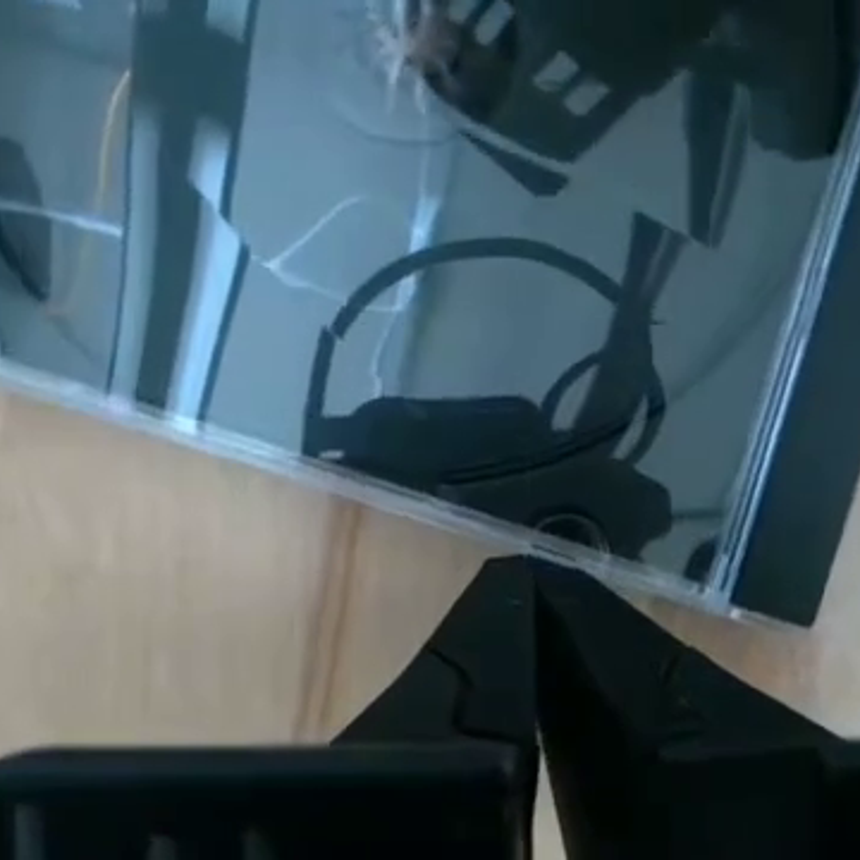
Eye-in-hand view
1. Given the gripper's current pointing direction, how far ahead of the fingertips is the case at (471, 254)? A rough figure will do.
Roughly 0.03 metres
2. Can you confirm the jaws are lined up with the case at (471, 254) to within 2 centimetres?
No
